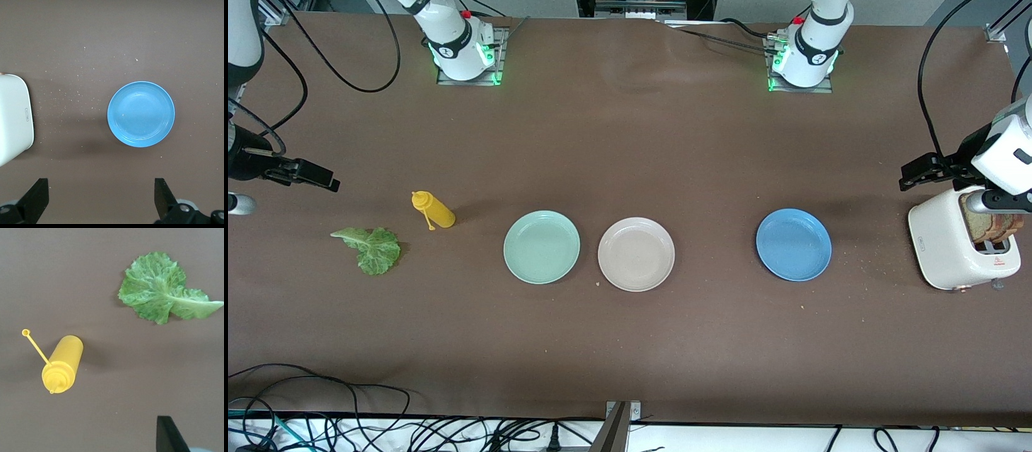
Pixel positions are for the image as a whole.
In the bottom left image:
What distance is the yellow squeeze bottle at [61, 364] from the camera at (centimetres)? Leave out the unit. 38.5
What's the z-distance of the green lettuce leaf at [163, 290] from the camera (centimetres)? Leave out the unit. 47.5
Looking from the camera, how much further away is the surface at [42, 422] than the surface at [110, 254] (centimetres)? Leave out the unit. 9.7
Where along the depth axis is the surface at [141, 424], counting from the camera (centimetres)? Leave out the unit. 57.3
Estimate depth: the surface at [28, 312]. I need it in centimetres. Leave out the unit. 50.3
How far does the camera sit from the surface at [150, 344] (centimetres)? Leave out the unit. 52.3
